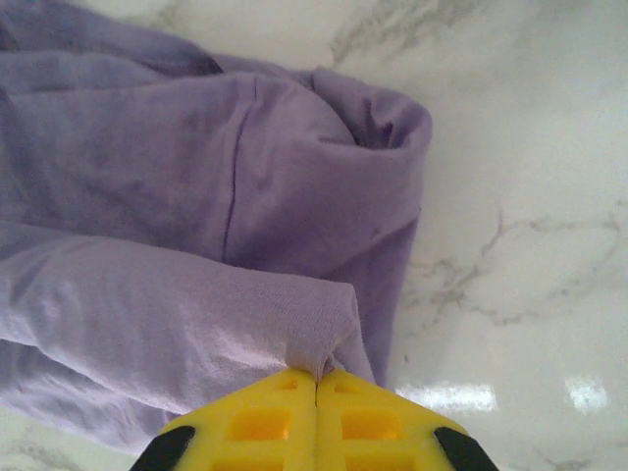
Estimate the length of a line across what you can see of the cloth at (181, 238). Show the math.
Real size ~ 21.3 cm
Endpoints: (138, 450), (220, 55)
Size in pixels = sqrt((220 - 138)**2 + (450 - 55)**2) = 403 px
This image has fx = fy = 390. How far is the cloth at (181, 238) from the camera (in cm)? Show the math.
Depth = focal length * real size / size in pixels = 390 * 21.3 / 403 = 20.6 cm
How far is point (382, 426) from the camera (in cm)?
7.2
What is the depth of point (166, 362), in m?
0.125
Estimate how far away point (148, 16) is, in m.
0.192
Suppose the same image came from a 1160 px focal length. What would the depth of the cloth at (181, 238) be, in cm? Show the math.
Depth = focal length * real size / size in pixels = 1160 * 21.3 / 403 = 61.3 cm
